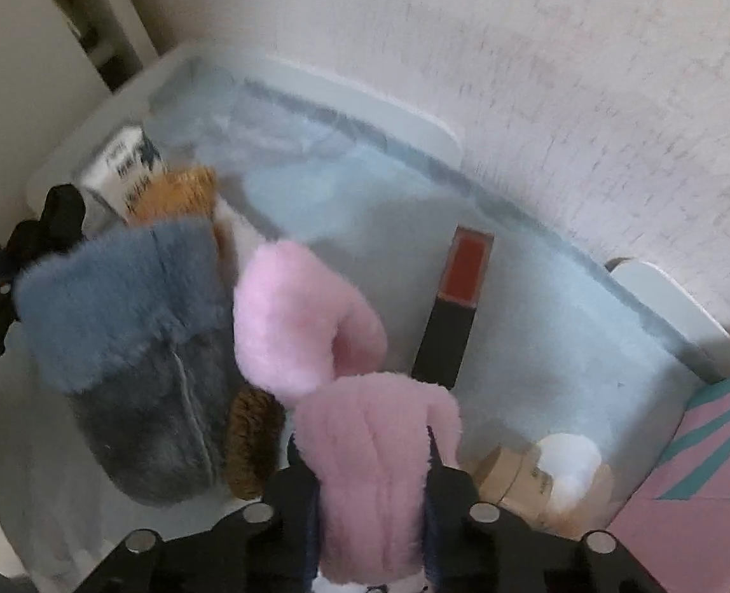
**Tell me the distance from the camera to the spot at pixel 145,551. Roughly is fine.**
That's 0.06 meters.

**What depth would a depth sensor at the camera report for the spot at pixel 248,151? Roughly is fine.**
Close to 0.29 meters.

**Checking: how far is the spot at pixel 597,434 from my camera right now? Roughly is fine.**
Maybe 0.19 meters.

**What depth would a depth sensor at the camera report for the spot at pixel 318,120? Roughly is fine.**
Estimated at 0.30 meters.

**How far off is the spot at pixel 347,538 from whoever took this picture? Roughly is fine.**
Depth: 0.08 meters.

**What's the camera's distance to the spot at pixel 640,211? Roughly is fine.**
The spot at pixel 640,211 sits about 0.17 meters away.

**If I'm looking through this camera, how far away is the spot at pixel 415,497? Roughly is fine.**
It's roughly 0.09 meters from the lens.

